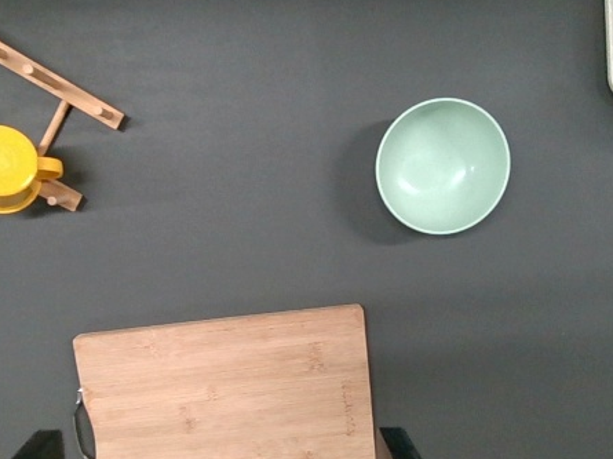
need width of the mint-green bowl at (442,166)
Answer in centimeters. Approximately 13.5 centimeters.
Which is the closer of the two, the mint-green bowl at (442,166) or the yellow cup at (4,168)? Should be the yellow cup.
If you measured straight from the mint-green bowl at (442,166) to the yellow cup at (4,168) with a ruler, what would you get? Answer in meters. 0.441 meters or so.
